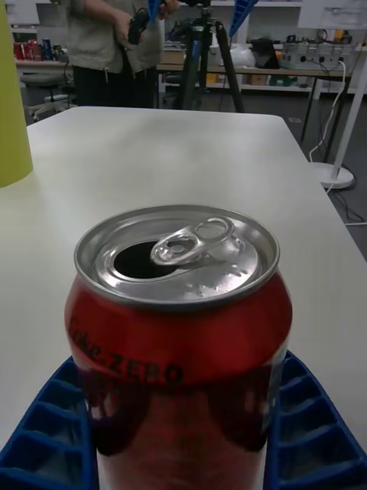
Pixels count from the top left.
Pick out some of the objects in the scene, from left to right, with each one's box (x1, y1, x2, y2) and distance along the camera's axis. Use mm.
- stool: [20, 74, 69, 121]; 3652 mm
- black tripod: [128, 0, 245, 113]; 1174 mm
- white plastic bag: [231, 44, 255, 67]; 2227 mm
- white pole stand: [313, 57, 367, 188]; 2241 mm

